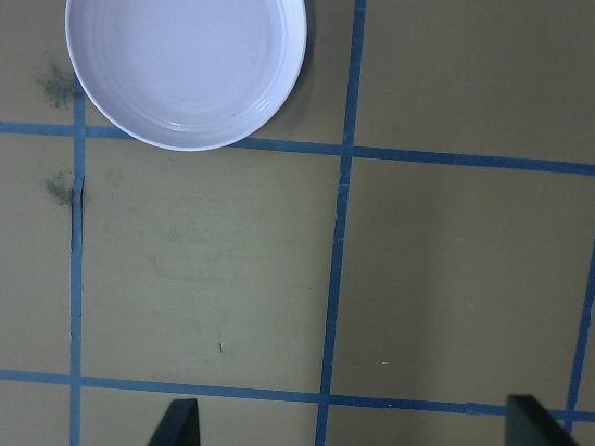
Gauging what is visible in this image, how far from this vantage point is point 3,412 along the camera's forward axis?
1.624 feet

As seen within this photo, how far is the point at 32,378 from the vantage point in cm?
48.9

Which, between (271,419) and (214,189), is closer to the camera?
(214,189)

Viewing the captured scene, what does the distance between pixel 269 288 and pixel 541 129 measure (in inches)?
11.19

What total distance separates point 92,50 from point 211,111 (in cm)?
10.9

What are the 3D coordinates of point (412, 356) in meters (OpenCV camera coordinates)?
(0.109, 0.127, 0.475)

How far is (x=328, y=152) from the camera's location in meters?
0.450

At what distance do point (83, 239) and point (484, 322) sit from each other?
0.382 metres

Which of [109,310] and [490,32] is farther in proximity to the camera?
[109,310]

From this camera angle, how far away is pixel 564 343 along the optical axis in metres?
0.469

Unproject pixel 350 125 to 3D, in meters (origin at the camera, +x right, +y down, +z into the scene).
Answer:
(0.047, -0.087, 0.446)

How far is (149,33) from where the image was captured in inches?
17.21

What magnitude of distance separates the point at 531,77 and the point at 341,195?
19.7 cm

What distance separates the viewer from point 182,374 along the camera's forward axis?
0.484 m

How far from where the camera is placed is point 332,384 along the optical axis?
48.2 centimetres

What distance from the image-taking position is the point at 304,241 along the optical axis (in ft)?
1.517

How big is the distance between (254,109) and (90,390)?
311mm

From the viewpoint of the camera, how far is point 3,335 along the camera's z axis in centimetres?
48.4

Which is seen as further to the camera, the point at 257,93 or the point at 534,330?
the point at 534,330

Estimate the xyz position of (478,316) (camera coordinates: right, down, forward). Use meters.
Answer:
(0.170, 0.088, 0.468)

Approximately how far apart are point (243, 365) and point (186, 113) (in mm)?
240
